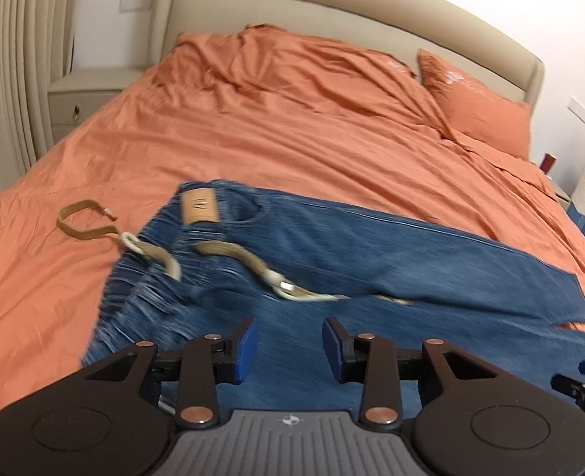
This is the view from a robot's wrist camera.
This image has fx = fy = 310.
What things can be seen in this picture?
A bed with an orange cover and pillow, a blue cloth item with tan straps, pale furniture by the bed, and black gripper parts in front.

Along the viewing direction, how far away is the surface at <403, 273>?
17.3 inches

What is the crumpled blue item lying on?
An orange bedspread

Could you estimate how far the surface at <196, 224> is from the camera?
16.0 inches

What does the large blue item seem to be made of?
Denim or similar fabric

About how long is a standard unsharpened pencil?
A standard unsharpened pencil is about 19 centimetres long.

